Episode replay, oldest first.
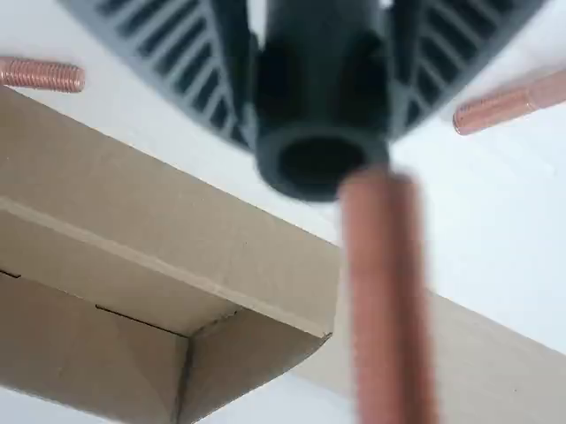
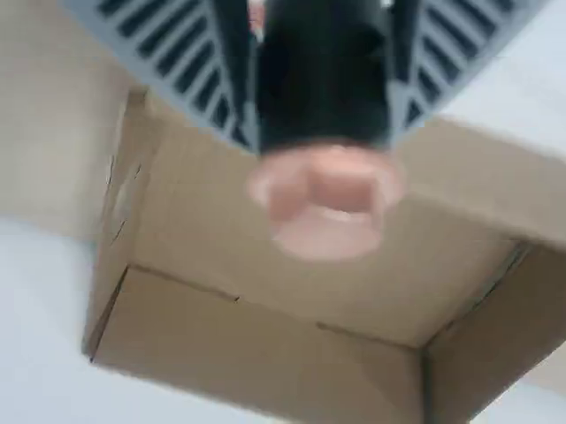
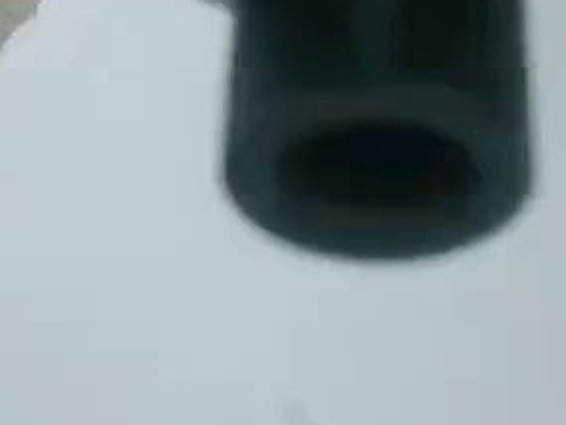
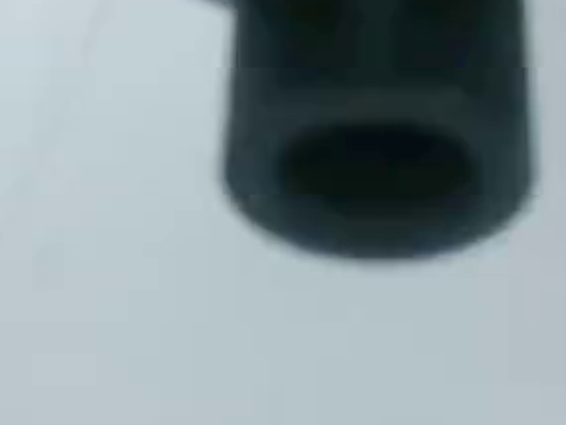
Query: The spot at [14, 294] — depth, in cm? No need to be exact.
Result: 25
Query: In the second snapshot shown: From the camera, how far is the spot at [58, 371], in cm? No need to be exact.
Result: 27
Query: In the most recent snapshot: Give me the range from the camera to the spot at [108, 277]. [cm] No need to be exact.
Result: 25
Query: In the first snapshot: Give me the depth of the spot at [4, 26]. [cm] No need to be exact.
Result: 24
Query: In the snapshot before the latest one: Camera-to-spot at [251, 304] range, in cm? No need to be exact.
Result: 27
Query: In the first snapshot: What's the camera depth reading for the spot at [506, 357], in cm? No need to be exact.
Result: 27
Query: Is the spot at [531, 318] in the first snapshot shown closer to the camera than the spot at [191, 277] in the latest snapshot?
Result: No.
